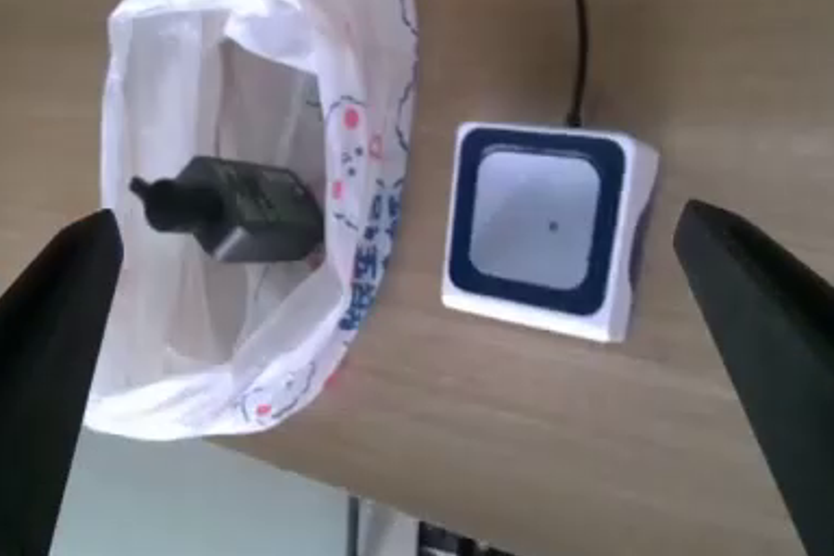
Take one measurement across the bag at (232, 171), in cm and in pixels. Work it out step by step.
True size ≈ 21.1 cm
Edge pixels: (102, 165), (403, 180)
Size in pixels = √((403 − 102)² + (180 − 165)²) = 301 px
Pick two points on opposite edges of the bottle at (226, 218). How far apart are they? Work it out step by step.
True size ≈ 6.3 cm
Edge pixels: (226, 161), (226, 261)
Size in pixels = 261 − 161 = 100 px
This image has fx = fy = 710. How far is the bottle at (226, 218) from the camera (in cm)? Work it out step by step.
Depth = focal length × true size ÷ size in pixels = 710 × 6.3 ÷ 100 = 44.7 cm
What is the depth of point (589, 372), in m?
0.394
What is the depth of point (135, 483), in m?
1.605
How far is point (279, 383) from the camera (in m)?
0.428
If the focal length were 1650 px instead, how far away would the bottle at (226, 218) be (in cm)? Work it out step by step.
Depth = focal length × true size ÷ size in pixels = 1650 × 6.3 ÷ 100 = 104.0 cm
